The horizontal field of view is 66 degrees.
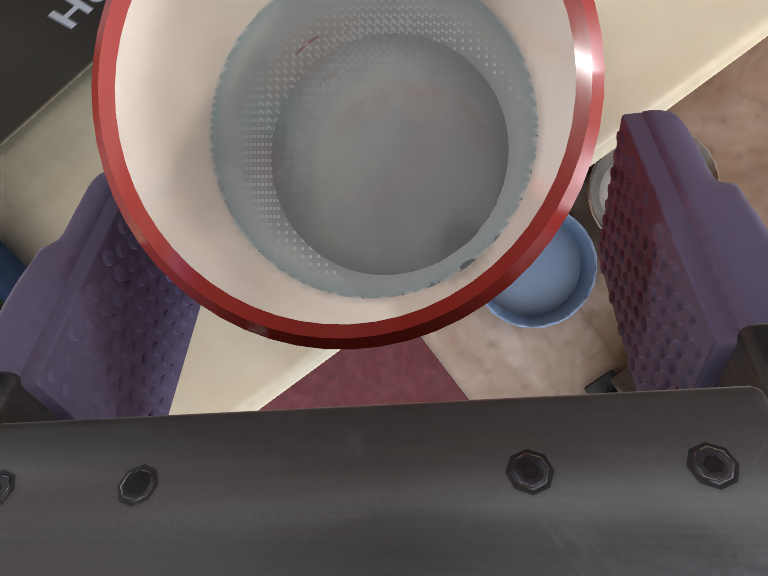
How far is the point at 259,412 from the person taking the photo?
0.07m

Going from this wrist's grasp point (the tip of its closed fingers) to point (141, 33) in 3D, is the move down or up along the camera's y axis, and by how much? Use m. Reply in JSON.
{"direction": "up", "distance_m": 0.026}

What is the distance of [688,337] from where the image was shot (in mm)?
85

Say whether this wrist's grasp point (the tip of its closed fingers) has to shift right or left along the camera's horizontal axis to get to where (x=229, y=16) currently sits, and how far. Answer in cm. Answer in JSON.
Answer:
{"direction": "left", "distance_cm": 3.1}

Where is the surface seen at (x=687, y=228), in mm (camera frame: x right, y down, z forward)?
(45, -9, 89)

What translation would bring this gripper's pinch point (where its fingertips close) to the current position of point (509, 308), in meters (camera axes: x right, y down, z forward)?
(0.221, 0.053, 0.914)

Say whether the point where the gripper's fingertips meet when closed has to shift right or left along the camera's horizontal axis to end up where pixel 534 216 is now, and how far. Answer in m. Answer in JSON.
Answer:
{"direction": "right", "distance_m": 0.023}

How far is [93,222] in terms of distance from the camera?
0.11 meters

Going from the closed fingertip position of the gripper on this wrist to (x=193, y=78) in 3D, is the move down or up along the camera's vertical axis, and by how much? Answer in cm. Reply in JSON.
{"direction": "up", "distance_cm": 2.6}

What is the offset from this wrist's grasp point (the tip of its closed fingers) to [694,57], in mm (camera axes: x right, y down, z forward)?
(90, -50, 42)

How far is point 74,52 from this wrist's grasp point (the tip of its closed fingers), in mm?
118

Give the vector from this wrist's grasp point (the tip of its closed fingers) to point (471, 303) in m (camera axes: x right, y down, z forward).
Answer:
(0.014, 0.019, -0.040)

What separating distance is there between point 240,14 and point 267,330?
2.76 inches

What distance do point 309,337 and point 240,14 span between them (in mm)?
73

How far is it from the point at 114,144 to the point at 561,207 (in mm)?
71

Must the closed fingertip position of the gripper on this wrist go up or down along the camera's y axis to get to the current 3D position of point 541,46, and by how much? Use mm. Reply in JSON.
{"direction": "up", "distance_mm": 26}

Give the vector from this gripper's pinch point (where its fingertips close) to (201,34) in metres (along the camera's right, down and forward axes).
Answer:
(-0.035, -0.033, -0.014)

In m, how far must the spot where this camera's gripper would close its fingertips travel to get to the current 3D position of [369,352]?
0.96

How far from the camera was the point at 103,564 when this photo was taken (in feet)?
0.20

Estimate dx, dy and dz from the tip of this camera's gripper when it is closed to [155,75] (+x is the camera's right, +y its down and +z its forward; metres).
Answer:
(-0.041, -0.021, -0.024)
